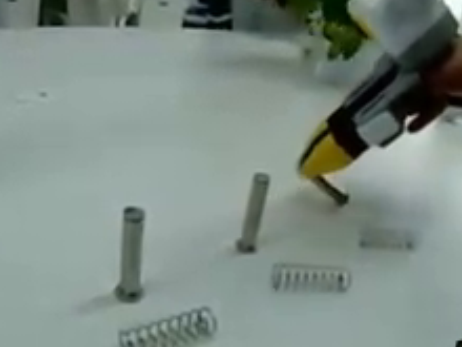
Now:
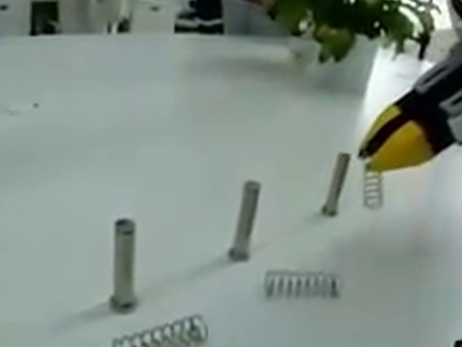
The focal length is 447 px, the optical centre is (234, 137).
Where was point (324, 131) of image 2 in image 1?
hidden
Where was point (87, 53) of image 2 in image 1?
[95, 45]
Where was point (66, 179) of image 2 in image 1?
[73, 168]
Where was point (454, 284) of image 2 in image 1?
[460, 283]
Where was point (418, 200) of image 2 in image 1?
[427, 197]
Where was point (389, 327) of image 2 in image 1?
[395, 323]
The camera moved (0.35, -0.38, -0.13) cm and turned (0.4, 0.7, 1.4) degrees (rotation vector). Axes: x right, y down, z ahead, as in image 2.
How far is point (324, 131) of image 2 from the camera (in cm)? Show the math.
Same point in image 1: hidden, so can't triangulate
Estimated depth ≈ 64.9 cm
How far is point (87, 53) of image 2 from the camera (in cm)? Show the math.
Same point in image 1: (95, 45)
Lens distortion: too large to triangulate
Estimated depth ≈ 98.5 cm
